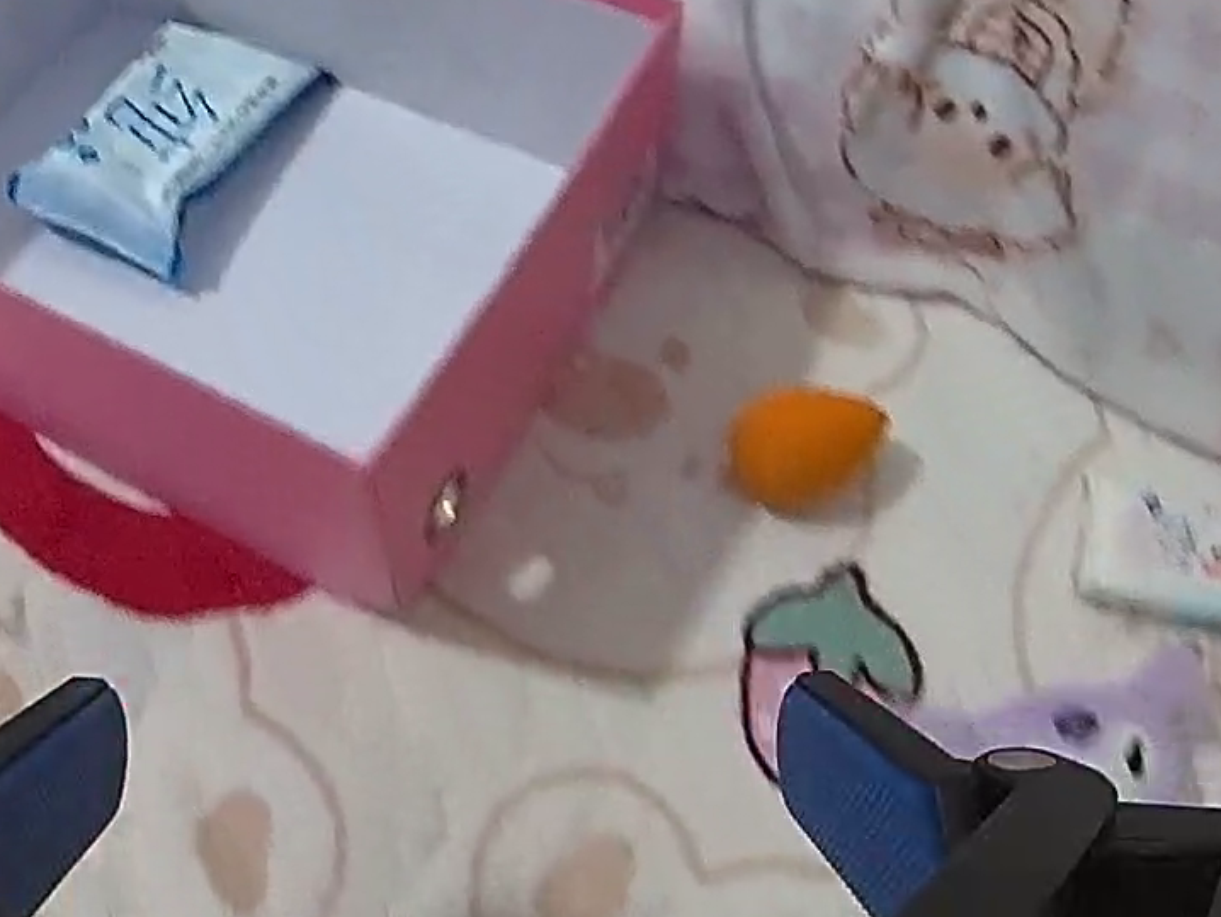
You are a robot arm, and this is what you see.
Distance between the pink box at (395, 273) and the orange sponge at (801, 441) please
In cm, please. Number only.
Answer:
17.0
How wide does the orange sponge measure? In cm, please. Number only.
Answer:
5.1
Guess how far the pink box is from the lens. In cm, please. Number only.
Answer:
48.7
